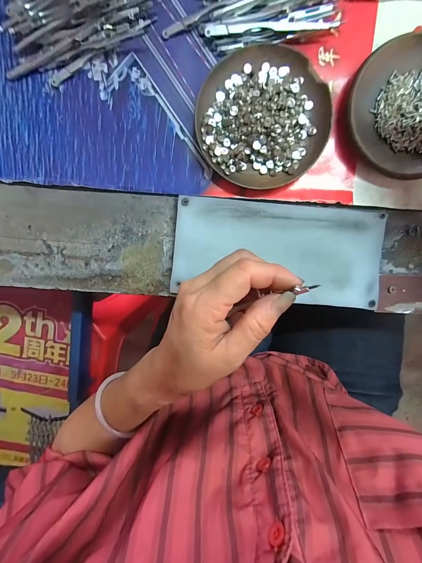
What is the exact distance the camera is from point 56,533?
147 mm

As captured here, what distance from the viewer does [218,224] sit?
0.804ft

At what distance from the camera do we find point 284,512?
0.163 meters

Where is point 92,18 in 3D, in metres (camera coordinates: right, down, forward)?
(-0.101, -0.223, 0.218)

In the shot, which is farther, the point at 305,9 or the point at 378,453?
the point at 305,9

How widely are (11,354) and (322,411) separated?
1.656ft

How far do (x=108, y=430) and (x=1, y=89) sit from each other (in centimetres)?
33.3

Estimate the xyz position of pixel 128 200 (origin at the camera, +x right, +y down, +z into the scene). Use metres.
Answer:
(-0.081, -0.079, 0.251)

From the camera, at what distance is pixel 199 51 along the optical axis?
233 mm

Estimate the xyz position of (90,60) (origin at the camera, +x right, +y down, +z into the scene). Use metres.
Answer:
(-0.110, -0.201, 0.234)

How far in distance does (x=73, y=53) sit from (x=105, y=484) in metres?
0.351

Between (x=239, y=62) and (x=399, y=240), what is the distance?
22.0 cm

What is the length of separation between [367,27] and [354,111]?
3.22 inches

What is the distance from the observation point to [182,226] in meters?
0.245

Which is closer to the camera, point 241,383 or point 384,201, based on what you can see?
point 384,201

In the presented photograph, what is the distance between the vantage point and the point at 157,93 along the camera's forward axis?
0.237 metres

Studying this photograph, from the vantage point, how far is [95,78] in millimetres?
237

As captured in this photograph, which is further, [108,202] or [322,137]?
[108,202]

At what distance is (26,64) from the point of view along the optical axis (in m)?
0.232

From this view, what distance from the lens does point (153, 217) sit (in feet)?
0.833

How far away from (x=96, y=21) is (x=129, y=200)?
145 millimetres
